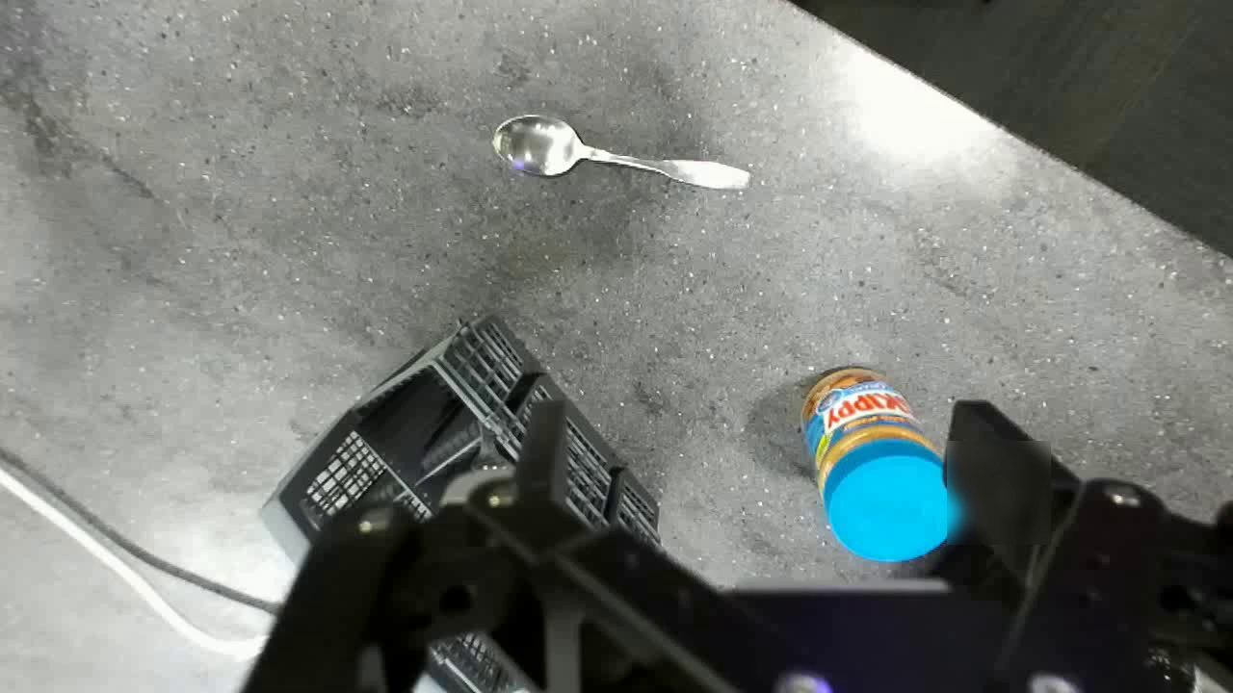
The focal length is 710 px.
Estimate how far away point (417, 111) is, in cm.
48.8
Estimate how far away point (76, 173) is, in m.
0.535
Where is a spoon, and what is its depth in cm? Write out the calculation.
Location: (537, 142)
Edge pixels: (493, 137), (748, 180)
Apparent size = √((748 - 493)² + (180 - 137)²) = 259 px
True size ≈ 17.6 cm
Distance = focal length × true size / apparent size = 710 × 17.6 / 259 = 48.2 cm
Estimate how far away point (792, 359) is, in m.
0.516
